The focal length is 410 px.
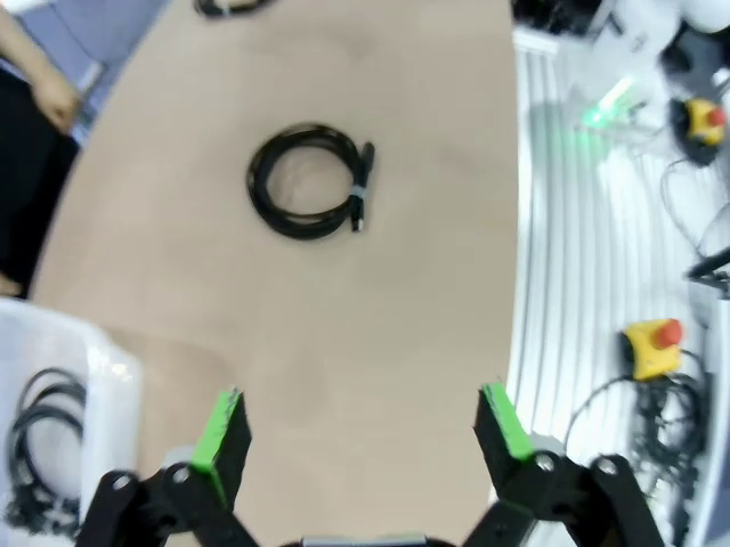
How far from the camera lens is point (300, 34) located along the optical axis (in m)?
0.525

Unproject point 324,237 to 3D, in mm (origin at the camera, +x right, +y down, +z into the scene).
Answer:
(-43, -46, 437)

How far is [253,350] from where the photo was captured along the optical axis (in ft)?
1.331

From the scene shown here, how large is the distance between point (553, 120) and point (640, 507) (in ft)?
2.395

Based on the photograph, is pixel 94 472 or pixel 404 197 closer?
pixel 94 472

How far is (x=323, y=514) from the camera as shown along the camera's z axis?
362 mm

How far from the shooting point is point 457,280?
1.390ft

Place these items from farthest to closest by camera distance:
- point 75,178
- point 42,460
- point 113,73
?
1. point 113,73
2. point 75,178
3. point 42,460

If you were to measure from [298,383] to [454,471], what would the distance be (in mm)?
179

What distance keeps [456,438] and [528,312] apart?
0.255 metres

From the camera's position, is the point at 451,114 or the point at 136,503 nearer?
the point at 136,503

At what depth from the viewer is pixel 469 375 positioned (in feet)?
1.305

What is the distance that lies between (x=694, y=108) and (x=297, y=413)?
925mm

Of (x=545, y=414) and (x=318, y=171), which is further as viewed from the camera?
(x=545, y=414)

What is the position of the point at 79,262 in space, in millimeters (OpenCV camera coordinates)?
(-359, -22, 434)

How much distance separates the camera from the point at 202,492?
0.084 meters

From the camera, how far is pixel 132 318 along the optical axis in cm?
41.5

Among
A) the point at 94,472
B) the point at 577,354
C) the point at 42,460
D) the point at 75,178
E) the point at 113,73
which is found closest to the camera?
the point at 94,472

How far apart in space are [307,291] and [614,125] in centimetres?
63.9

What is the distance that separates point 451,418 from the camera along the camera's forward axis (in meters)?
0.387

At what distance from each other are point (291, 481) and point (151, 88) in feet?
1.823

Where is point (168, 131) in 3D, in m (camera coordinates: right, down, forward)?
(-0.261, -0.198, 0.481)

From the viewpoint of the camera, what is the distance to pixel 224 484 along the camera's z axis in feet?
0.337
